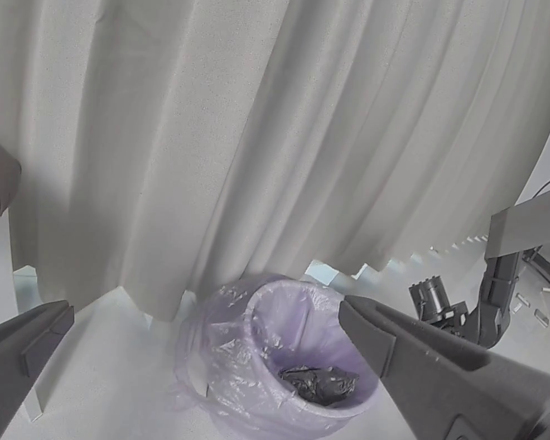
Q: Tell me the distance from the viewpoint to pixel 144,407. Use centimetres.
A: about 42.9 cm
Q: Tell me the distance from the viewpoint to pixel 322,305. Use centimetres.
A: about 51.6 cm
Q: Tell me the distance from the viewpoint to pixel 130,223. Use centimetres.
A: about 48.4 cm
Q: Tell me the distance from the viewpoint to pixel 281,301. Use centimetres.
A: about 49.6 cm
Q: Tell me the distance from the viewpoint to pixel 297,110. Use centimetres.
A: about 42.2 cm
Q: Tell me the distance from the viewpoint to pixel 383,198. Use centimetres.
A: about 85.1 cm
